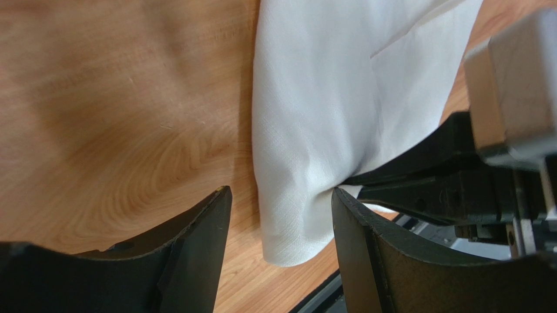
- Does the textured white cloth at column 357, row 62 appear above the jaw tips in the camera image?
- Yes
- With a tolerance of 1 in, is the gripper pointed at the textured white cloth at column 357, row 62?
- No
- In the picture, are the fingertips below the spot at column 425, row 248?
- No
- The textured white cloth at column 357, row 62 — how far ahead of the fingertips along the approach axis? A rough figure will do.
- 11 cm
